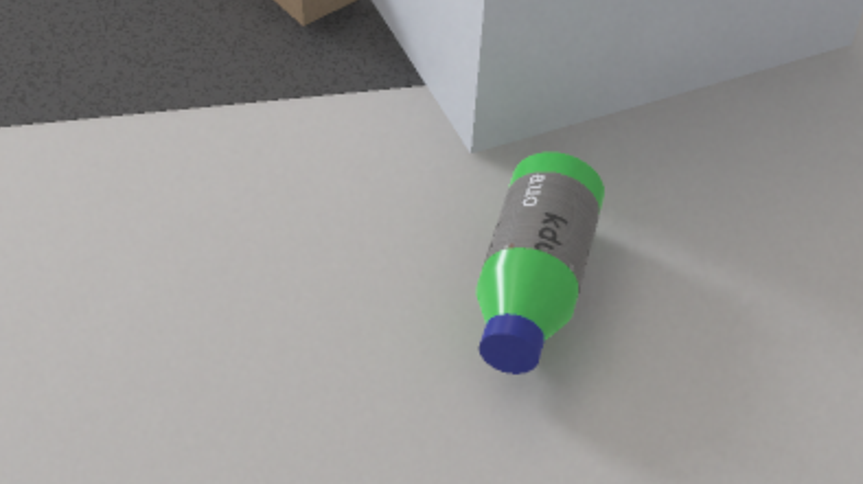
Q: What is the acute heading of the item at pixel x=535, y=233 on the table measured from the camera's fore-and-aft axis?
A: Approximately 12°.
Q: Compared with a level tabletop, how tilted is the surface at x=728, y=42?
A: Approximately 90°.
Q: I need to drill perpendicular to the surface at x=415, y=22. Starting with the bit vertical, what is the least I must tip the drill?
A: Approximately 90°.
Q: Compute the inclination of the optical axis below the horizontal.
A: Approximately 47°.
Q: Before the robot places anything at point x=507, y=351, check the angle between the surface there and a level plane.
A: Approximately 90°.
